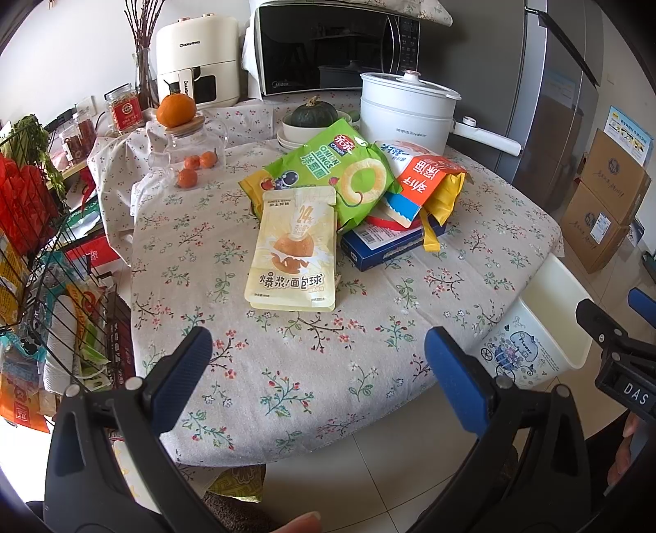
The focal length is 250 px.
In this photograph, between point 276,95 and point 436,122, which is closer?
point 436,122

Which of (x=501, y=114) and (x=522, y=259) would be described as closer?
(x=522, y=259)

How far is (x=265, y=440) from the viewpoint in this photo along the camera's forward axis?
173 mm

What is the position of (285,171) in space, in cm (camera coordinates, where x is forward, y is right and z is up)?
(33.2, -4.3, 12.0)

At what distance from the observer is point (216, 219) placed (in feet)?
1.21

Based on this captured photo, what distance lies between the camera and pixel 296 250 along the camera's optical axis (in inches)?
11.05

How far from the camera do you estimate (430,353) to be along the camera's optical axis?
0.330 feet

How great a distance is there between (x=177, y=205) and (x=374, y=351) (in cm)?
40.2

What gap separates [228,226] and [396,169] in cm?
25.1

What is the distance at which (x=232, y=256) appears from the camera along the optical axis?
0.32 meters

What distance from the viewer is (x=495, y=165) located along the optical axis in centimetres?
58.5

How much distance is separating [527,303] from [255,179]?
47.4 cm

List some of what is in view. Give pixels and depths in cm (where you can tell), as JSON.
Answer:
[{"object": "orange", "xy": [176, 111], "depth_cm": 34.9}, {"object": "glass jar", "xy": [193, 144]}, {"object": "green onion-ring bag", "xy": [336, 172]}, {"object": "green squash", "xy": [314, 117], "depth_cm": 44.8}, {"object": "floral table", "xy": [287, 369], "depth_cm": 21.8}, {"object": "blue flat box", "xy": [390, 244], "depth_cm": 29.6}]

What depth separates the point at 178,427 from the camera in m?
0.17

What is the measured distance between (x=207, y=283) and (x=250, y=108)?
0.48 meters

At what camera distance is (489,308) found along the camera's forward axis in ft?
0.83

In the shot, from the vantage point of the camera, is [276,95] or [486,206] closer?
[486,206]

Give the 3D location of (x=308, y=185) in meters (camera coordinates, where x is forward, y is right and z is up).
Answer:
(0.318, -0.012, 0.093)
